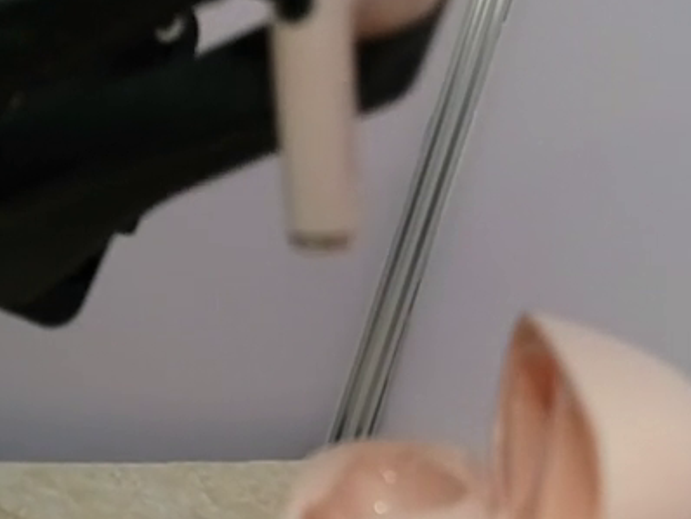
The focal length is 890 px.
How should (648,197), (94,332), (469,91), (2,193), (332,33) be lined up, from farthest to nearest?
(469,91) → (94,332) → (648,197) → (2,193) → (332,33)

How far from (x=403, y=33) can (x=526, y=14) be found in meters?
0.875

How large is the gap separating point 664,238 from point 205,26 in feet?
1.445

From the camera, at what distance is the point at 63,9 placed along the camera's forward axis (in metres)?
0.067

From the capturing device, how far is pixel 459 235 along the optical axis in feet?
3.074

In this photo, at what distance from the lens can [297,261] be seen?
35.88 inches

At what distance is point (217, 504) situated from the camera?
0.789 meters

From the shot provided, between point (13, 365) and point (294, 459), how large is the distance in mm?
358

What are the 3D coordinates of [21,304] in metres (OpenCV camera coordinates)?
(-0.046, 0.006, 0.122)

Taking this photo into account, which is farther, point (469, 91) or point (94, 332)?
point (469, 91)

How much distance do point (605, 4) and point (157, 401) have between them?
586mm

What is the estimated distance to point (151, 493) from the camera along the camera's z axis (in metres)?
0.771

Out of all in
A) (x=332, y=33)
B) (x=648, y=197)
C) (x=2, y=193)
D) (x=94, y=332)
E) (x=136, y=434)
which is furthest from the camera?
(x=136, y=434)

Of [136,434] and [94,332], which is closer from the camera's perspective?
[94,332]

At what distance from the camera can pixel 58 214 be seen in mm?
92

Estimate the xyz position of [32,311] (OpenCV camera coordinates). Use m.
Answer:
(-0.046, 0.008, 0.128)

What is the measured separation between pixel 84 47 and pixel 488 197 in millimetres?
859

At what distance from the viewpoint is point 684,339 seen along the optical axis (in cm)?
70.7

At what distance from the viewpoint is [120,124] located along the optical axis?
0.080 meters

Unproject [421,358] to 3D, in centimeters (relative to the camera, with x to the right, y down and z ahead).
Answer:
(8.2, 10.8, 96.3)

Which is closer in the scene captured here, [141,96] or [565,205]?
[141,96]

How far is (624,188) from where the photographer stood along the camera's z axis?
77.4cm

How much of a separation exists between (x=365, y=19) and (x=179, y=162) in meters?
0.025
